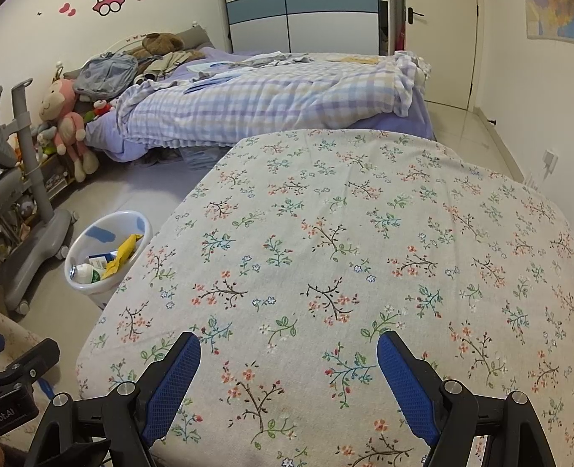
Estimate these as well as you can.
(1) Find the depth of the spot at (368, 233).
A. 6.0 inches
B. 12.1 inches
Solution: B
(2) For this image, determine the depth of the spot at (174, 199).
A. 21.2 inches
B. 39.9 inches
Solution: B
(3) Does the camera see the spot at (358, 59) at a greater distance than the spot at (313, 95)?
A. Yes
B. No
Solution: A
(4) I want to know how far the spot at (143, 311) is from the camera.
A. 6.1 inches
B. 9.9 inches
Solution: B
(5) The spot at (483, 114): more than 200 inches from the lens or not?
A. No
B. Yes
Solution: A
(6) Let me know the depth of the spot at (176, 151).
A. 50.0 inches
B. 10.9 inches
C. 23.3 inches
Solution: A
(7) For the log: distance between the spot at (174, 199) and the spot at (358, 59)?
A. 184.3 inches
B. 72.4 inches
C. 115.5 inches
D. 45.4 inches
Solution: D
(8) Distance from the spot at (483, 114) to the spot at (176, 151)?
A. 223.7 inches
B. 47.9 inches
C. 103.5 inches
D. 483.6 inches
Solution: C
